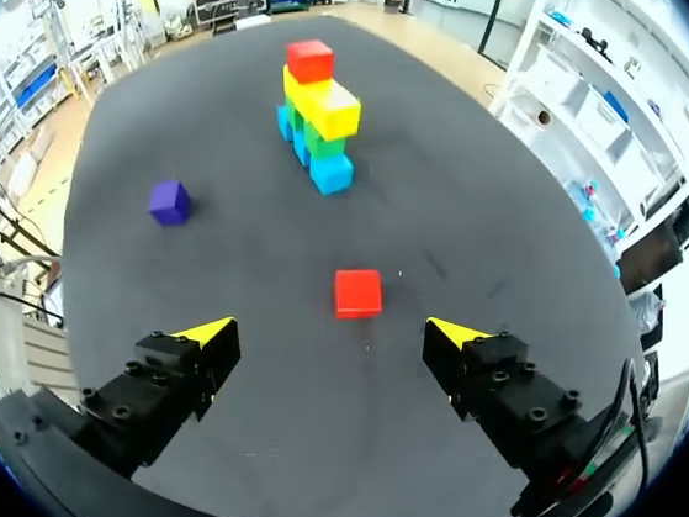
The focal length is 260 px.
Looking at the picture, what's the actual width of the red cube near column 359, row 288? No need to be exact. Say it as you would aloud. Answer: Three centimetres.
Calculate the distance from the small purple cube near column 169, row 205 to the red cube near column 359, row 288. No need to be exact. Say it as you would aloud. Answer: Eighteen centimetres.
